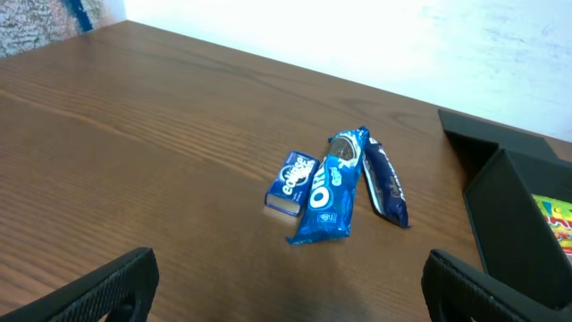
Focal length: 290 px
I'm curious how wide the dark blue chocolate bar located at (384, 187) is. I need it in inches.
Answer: 1.3
